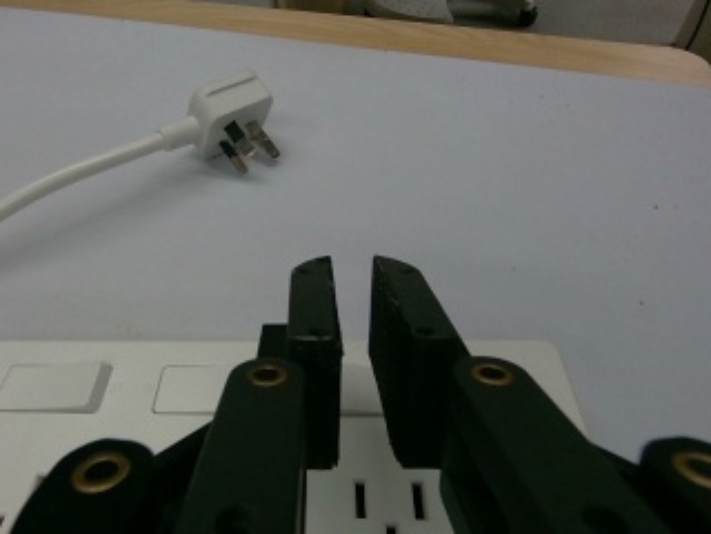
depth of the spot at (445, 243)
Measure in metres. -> 0.197 m.
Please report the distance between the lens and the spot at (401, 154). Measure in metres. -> 0.237 m.
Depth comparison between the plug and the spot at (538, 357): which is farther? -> The plug.
